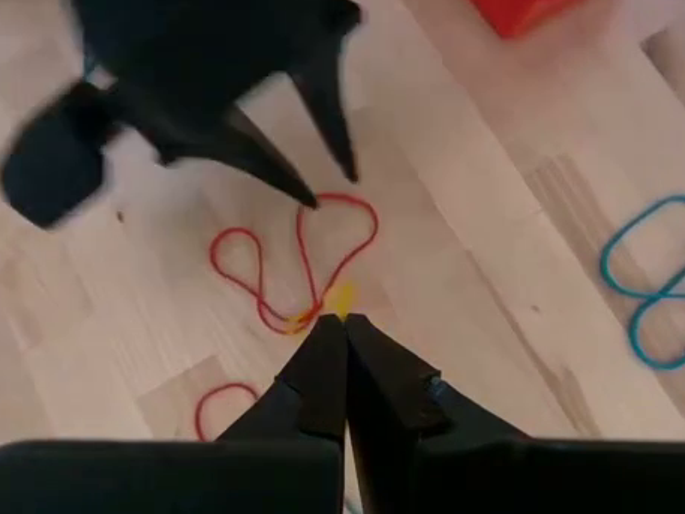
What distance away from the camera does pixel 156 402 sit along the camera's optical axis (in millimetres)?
244

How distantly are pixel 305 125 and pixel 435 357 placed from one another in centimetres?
14.2

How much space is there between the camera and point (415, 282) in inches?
10.02

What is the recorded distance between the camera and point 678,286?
0.835ft

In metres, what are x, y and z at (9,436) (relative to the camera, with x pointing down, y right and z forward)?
(0.096, -0.177, 0.241)

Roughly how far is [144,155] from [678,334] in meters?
0.293

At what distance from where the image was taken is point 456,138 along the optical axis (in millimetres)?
267

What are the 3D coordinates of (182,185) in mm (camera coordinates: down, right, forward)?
(-40, -89, 263)

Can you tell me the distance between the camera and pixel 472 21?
0.910 feet

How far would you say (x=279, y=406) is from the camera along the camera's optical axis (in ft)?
0.211

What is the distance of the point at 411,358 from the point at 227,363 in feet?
0.604

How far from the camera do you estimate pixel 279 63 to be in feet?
0.395

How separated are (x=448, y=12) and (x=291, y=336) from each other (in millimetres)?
200

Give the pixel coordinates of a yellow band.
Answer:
(341, 298)

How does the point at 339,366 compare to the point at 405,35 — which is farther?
the point at 405,35

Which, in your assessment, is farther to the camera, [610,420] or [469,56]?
[469,56]

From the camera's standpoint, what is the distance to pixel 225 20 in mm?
108

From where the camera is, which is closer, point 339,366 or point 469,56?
point 339,366
